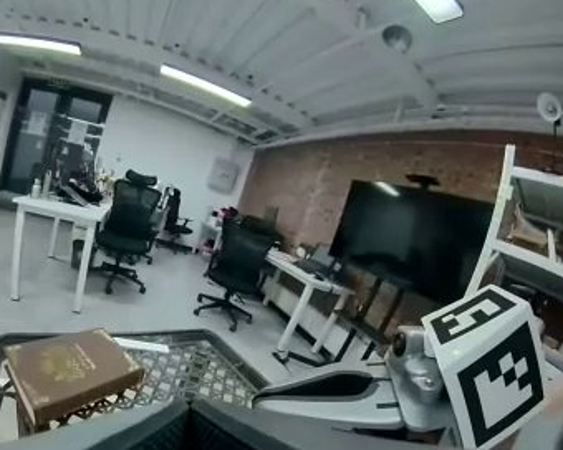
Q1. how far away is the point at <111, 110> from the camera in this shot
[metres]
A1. Roughly 3.986 m

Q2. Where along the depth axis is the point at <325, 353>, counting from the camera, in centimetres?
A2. Roughly 251.4 cm

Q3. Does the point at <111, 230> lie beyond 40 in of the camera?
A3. Yep

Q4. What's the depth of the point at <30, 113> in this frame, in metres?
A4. Roughly 3.107 m

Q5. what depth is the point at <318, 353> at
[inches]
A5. Roughly 99.8 in

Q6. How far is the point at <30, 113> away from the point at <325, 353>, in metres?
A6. Roughly 6.213 m

